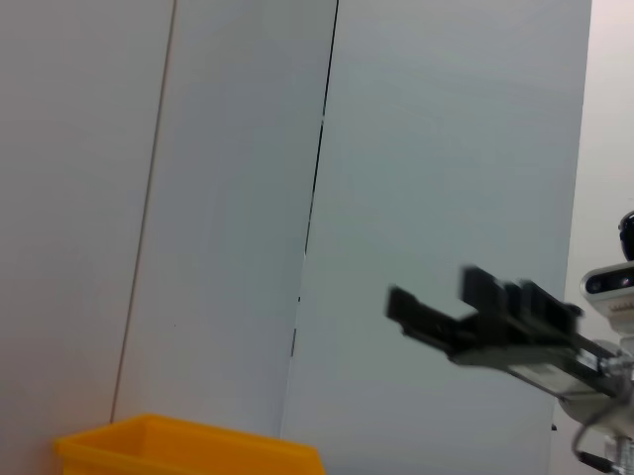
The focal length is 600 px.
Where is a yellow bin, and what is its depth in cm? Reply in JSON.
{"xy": [146, 444], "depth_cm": 60.0}
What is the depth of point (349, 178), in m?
0.98
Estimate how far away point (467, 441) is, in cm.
90.3
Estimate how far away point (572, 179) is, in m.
0.93
